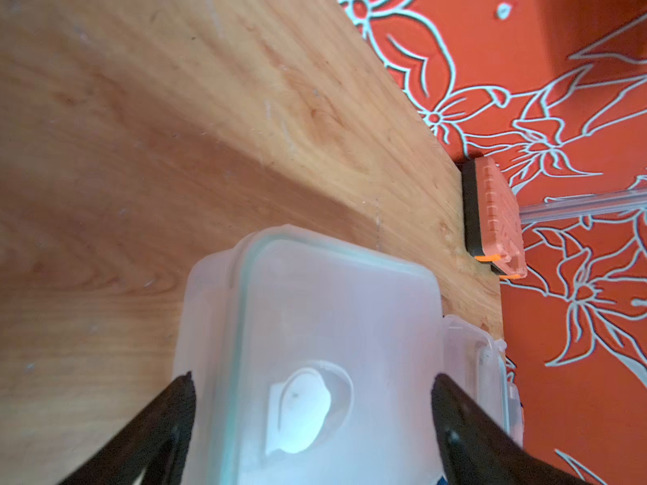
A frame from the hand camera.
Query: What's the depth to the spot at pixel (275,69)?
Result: 22.4 centimetres
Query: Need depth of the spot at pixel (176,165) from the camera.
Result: 15.6 centimetres
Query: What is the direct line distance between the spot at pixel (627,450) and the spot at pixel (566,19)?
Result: 73.9 centimetres
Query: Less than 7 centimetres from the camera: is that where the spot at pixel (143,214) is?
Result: No
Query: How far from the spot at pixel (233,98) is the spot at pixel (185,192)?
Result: 7.8 centimetres
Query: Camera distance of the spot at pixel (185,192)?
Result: 15.8 centimetres
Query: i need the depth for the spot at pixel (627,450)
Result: 57.1 centimetres
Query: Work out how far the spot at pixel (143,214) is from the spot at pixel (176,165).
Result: 3.4 centimetres
